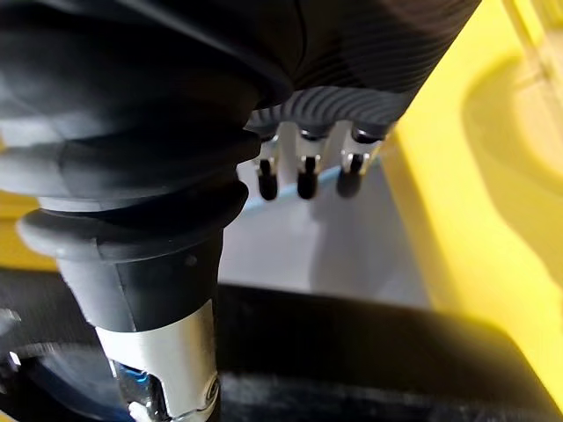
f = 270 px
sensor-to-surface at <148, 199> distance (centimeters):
6.2
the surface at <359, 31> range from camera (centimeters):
6.6
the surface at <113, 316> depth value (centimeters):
7.7
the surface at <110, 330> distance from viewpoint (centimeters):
7.9
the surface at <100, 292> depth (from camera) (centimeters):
7.2
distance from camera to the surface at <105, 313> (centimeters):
7.6
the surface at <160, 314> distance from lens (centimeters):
7.9
